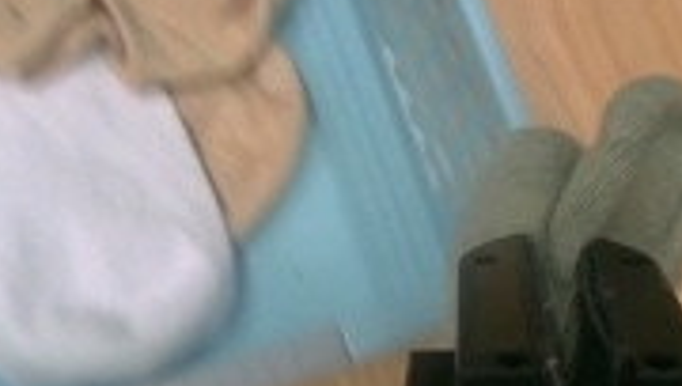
**Quick check: how far is the green sock at (x=615, y=191) from the spot at (x=615, y=376)? Answer in mm. A rough figure will do. Leave out the unit.**
46

**Quick check: how far is the spot at (x=179, y=255) from the spot at (x=179, y=327)? Answer in mm. A rough figure will do. Leave out the unit.**
22

**Quick check: how far is the spot at (x=672, y=66) from the spot at (x=244, y=368)? Answer in mm. A rough figure will do. Leave out the unit.**
228

**Quick check: how far is the spot at (x=661, y=312) from the spot at (x=214, y=278)? Answer in mm. A rough figure will do. Leave out the unit.**
188

**Compute the depth of the green sock at (x=615, y=191) in camera coordinates. Answer in mm. A rough figure will do. Leave out the unit.**
116

